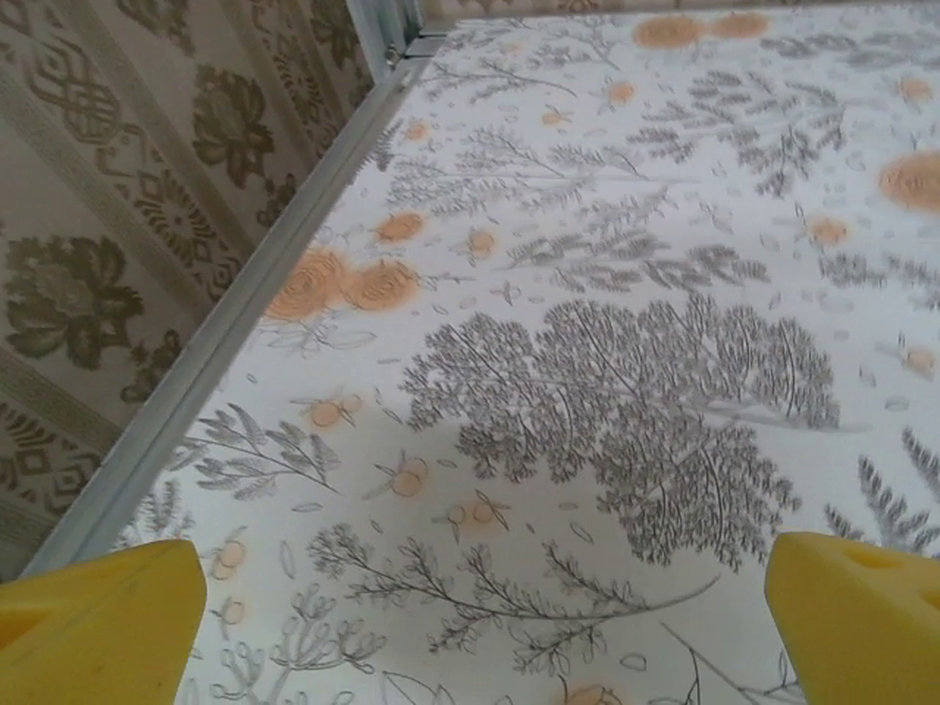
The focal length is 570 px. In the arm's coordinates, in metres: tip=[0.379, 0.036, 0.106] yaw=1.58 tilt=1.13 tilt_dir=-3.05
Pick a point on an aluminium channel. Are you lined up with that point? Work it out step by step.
Aluminium channel: pixel (221, 338)
Where the gripper would land if it went straight down: (537, 664)
Error right in the picture ≈ -0.147 m
Error up in the picture ≈ 0.151 m
Picture right, in the arm's axes = (cos(yaw), sin(yaw)) = (cos(1.58), sin(1.58)) = (-0.009, 1.000)
Picture up, in the arm's axes = (-sin(yaw), cos(yaw)) = (-1.000, -0.009)
Move = error right · picture right + error up · picture up = -0.147 · (-0.009, 1.000) + 0.151 · (-1.000, -0.009) = (-0.150, -0.148) m
Goal = tip + move = (0.379, 0.036) + (-0.150, -0.148) = (0.229, -0.112) m
Distance to move = √((-0.150)² + (-0.148)²) = 0.211 m
Lined up (within 0.02 m)? 0.211 ≥ 0.02, so no
